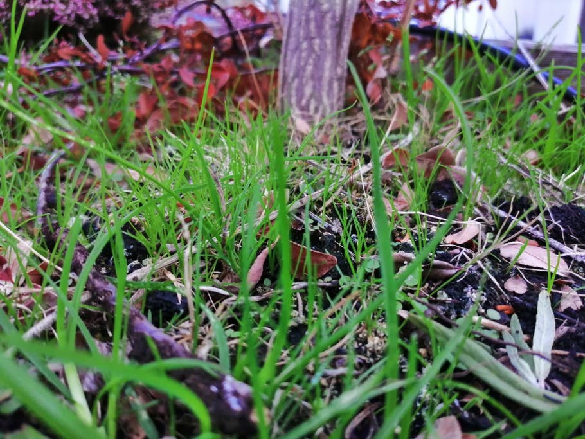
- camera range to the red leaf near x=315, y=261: 0.396 meters
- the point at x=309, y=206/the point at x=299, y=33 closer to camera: The point at x=309, y=206
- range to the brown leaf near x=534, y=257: 0.420 meters
